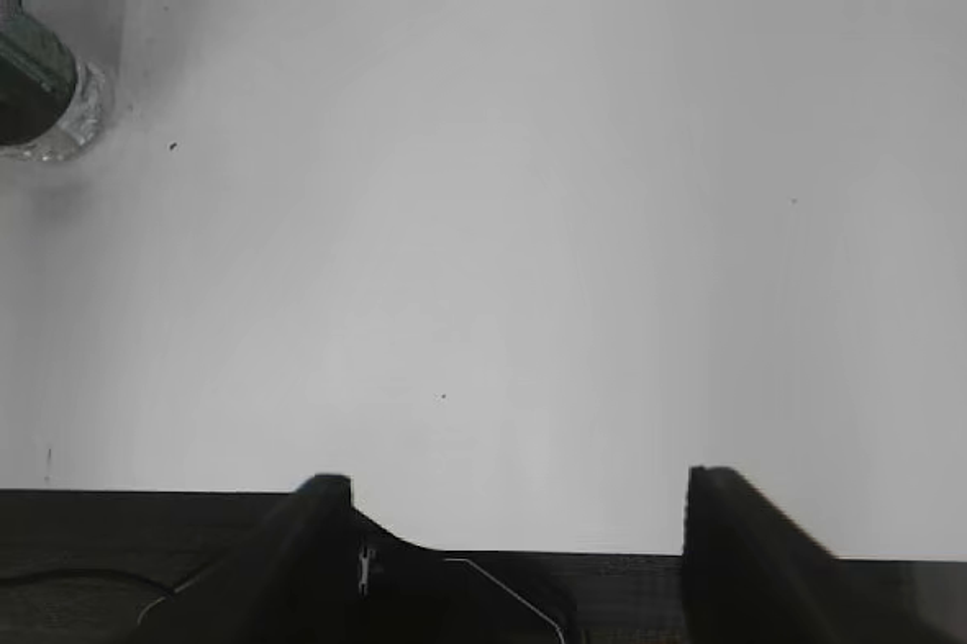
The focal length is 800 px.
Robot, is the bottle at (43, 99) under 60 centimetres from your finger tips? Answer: Yes.
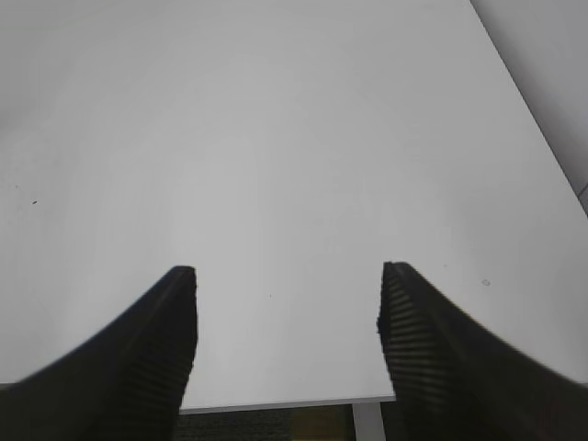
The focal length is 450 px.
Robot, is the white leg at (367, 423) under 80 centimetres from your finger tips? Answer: Yes.
